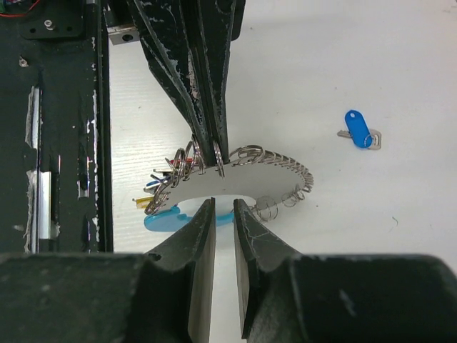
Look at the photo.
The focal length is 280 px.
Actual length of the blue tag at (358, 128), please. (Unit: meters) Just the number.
0.05
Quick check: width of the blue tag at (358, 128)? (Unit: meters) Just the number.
0.02
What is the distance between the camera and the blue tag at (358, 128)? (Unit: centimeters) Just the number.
32
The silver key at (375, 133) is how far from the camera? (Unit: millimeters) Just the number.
328
